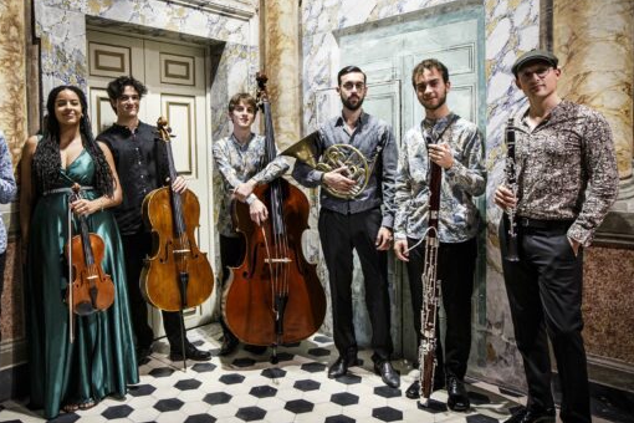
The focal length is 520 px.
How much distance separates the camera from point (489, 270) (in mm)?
3282

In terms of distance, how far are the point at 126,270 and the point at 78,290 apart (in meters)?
0.60

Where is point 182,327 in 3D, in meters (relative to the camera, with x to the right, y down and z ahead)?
(-0.84, 0.72, 3.23)

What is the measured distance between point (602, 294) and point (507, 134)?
41.9 inches

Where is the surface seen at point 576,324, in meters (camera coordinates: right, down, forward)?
(1.11, 0.48, 2.45)

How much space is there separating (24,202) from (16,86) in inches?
27.0

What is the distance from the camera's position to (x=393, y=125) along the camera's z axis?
3680 mm

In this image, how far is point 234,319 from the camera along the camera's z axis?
10.4ft

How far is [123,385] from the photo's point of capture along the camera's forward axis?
2.96m

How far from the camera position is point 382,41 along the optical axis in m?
3.72

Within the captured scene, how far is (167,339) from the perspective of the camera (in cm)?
372

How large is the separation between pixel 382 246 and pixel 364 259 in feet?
0.53

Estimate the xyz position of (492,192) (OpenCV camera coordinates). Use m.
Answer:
(1.01, -0.12, 3.19)

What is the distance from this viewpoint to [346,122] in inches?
131

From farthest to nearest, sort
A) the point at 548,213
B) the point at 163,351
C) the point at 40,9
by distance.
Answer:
the point at 163,351
the point at 40,9
the point at 548,213

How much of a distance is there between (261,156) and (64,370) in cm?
177

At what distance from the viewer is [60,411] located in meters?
2.76

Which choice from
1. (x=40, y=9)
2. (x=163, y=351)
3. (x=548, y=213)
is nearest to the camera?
(x=548, y=213)

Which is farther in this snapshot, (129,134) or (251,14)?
(251,14)

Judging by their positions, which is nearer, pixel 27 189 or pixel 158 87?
pixel 27 189

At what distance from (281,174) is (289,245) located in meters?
0.43

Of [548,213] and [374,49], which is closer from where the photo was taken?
[548,213]

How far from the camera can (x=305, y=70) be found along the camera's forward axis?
4103 millimetres
